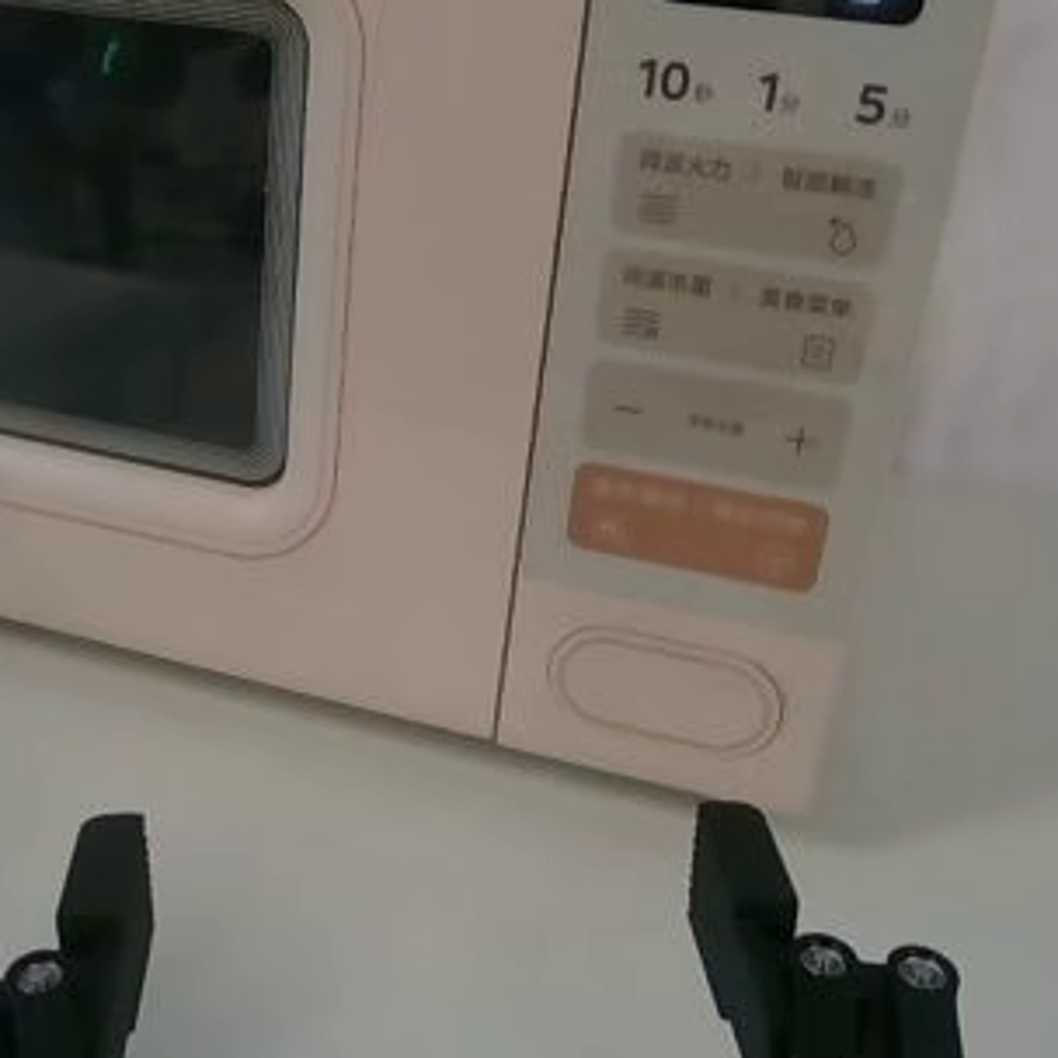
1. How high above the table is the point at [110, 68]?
Roughly 6.9 inches
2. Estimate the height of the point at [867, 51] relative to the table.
Roughly 7.9 inches
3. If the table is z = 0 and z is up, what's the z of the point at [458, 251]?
Roughly 5.7 inches
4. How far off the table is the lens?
Roughly 9.3 inches
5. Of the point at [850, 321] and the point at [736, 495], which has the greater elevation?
The point at [850, 321]
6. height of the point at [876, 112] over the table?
Roughly 7.4 inches
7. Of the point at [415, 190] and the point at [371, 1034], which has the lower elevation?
The point at [371, 1034]
